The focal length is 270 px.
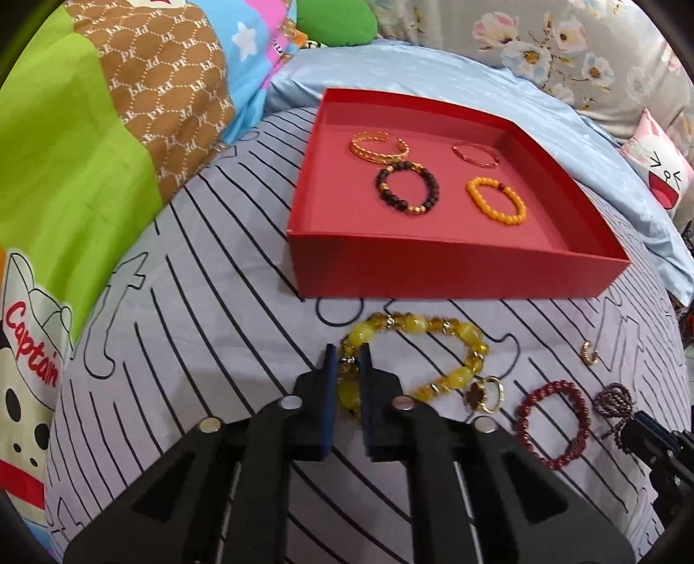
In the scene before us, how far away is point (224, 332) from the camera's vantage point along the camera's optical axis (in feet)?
0.422

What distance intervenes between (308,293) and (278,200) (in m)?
0.088

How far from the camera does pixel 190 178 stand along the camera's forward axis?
0.212 metres

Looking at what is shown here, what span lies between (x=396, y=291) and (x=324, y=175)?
126 millimetres

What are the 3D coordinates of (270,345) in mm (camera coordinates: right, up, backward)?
(-38, -32, -127)

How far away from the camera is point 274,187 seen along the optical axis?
19.7 cm

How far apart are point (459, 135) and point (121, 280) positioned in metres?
0.377

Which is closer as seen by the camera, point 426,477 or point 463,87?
point 426,477

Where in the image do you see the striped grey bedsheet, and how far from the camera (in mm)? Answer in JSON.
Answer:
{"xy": [182, 330], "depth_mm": 126}

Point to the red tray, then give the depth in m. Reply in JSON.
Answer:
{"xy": [434, 273], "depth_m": 0.124}

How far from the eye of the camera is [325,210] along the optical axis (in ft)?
0.599

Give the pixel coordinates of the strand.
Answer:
[614,399]

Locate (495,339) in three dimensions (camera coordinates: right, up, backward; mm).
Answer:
(86, -33, -135)

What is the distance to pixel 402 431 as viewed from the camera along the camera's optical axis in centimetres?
6.9

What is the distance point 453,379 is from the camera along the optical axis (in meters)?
0.119

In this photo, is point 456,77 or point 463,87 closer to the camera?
point 463,87

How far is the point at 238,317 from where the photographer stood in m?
0.134

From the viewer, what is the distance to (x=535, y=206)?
21.5cm

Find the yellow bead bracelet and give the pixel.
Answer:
(434, 343)

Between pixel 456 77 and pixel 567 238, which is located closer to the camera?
pixel 567 238

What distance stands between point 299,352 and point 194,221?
129mm
